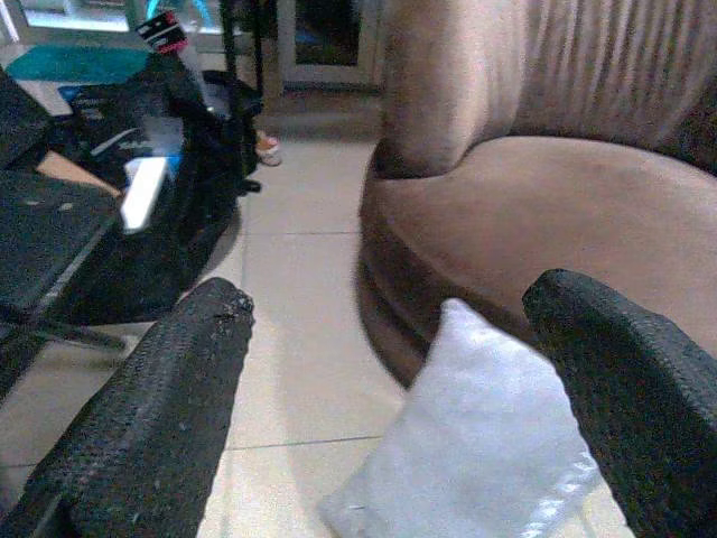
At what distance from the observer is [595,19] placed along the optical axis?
2.583ft

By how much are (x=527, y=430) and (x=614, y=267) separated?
0.24 meters

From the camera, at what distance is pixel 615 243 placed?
608mm

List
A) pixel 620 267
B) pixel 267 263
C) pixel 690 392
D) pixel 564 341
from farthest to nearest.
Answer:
pixel 267 263, pixel 620 267, pixel 564 341, pixel 690 392

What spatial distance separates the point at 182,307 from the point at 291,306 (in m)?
0.92

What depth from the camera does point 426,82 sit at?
615 millimetres

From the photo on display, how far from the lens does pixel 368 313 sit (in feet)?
3.00

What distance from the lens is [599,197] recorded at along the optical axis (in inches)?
27.21

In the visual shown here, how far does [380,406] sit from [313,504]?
210 millimetres

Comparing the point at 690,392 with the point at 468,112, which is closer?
the point at 690,392

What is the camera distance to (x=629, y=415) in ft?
0.23

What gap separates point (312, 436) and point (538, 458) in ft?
1.35

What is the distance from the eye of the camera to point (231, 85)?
3.470 feet

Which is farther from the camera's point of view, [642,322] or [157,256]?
[157,256]

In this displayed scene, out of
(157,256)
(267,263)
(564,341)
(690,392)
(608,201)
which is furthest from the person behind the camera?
(267,263)

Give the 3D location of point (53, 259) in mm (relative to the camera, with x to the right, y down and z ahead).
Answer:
(-325, -8, 473)

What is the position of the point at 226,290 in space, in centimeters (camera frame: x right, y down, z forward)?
(-2.8, 0.5, 9.5)

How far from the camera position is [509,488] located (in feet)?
1.68

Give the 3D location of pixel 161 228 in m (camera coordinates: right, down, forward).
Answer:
(-0.367, -0.072, 0.832)

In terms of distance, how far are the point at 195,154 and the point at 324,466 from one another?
751mm

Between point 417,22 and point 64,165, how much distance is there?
33.32 inches

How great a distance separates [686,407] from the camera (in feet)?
0.20
